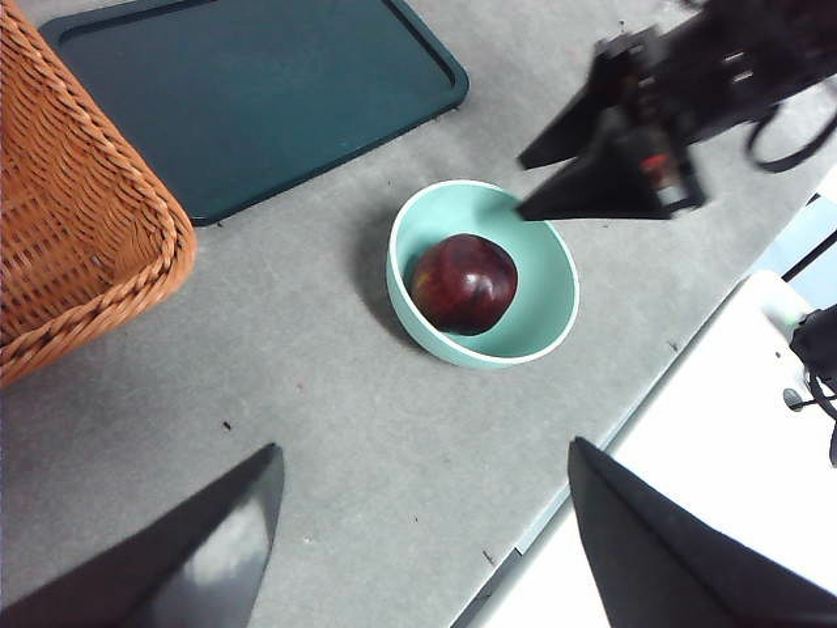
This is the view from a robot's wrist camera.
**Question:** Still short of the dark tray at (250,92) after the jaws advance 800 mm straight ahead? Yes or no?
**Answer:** no

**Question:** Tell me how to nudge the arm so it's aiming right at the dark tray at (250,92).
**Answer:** left: 120 mm / up: 71 mm

